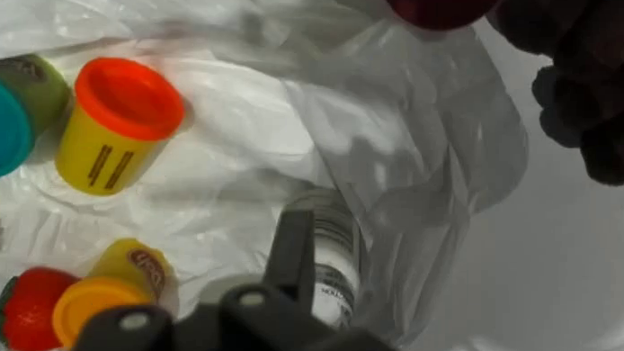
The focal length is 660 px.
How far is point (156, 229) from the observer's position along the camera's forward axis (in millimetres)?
374

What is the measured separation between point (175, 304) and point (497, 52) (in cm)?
23.1

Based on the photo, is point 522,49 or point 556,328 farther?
point 556,328

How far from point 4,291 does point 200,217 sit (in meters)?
0.114

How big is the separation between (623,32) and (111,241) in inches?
11.28

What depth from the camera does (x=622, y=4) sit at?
27.1 centimetres

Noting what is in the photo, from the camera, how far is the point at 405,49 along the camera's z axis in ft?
0.816

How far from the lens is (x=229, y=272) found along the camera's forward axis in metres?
0.385

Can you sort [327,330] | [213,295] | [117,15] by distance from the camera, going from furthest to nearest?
[213,295]
[117,15]
[327,330]

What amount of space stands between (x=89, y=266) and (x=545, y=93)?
0.886 feet

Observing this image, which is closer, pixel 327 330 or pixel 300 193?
pixel 327 330

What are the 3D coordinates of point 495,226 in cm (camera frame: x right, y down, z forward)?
(10.7, 2.9, 37.6)

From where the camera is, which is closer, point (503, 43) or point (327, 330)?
point (327, 330)

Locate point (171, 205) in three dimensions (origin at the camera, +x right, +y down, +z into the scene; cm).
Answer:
(-7.6, 1.6, 36.7)

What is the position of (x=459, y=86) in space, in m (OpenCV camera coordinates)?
(0.059, -0.035, 0.257)

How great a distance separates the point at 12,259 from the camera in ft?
1.280

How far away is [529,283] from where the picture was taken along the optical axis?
393 mm

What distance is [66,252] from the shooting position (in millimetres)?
387

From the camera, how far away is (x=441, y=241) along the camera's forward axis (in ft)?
1.043

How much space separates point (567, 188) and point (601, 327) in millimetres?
105

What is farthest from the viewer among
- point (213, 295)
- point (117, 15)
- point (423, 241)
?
point (213, 295)

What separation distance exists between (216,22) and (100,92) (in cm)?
8.0

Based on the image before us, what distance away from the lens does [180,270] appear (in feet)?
1.275
